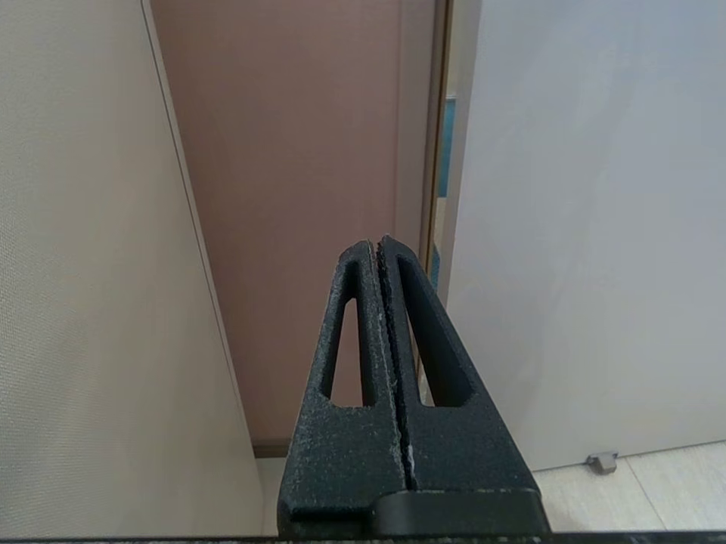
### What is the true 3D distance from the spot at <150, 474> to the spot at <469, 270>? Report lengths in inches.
16.2 in

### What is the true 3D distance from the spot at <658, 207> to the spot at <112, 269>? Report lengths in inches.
23.0 in

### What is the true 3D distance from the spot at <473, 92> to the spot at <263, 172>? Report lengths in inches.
11.2 in

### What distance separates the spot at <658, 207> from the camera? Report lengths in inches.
23.2 in

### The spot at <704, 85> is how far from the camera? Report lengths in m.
0.512 m

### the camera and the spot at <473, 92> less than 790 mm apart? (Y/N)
Y

